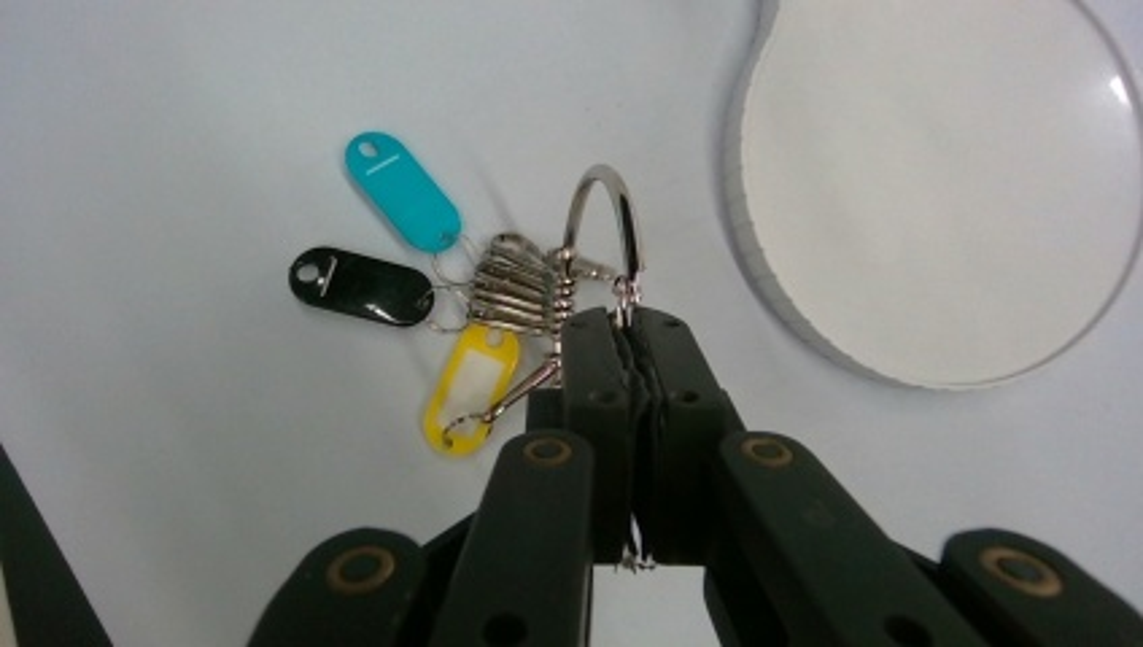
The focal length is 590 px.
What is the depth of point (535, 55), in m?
0.210
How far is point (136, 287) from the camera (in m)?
0.192
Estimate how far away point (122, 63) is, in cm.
19.3
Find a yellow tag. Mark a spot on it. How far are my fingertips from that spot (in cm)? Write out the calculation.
Where the fingertips would meet: pixel (617, 357), depth ≈ 11.2 cm
Yellow tag: pixel (486, 351), depth ≈ 20.6 cm
Forward = object depth - fingertip depth = 20.6 - 11.2 = 9.4 cm
Right of the fingertips ≈ -3.8 cm
Down from the fingertips ≈ 0.4 cm
Straight-line distance = sqrt(forward^2 + right^2 + down^2) = sqrt(9.4^2 + (-3.8)^2 + 0.4^2) = 10.1 cm
